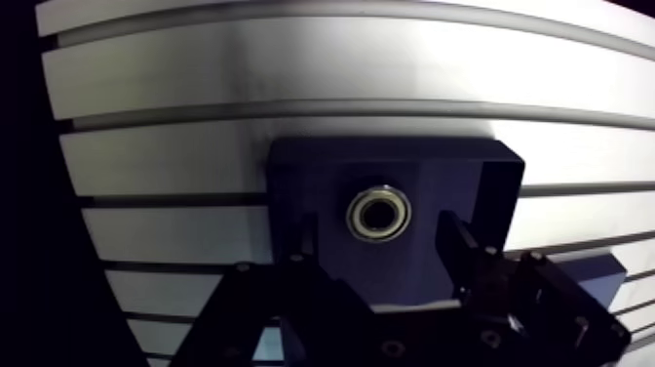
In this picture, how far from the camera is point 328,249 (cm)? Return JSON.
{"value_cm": 21.0}
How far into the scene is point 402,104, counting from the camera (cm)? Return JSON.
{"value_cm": 18.6}
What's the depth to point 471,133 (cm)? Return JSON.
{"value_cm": 18.7}
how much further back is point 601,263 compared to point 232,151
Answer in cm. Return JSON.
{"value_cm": 3.5}
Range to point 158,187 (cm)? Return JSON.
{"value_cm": 19.8}
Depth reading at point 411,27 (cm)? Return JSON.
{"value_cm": 16.2}
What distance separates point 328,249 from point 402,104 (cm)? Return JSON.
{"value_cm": 8.9}
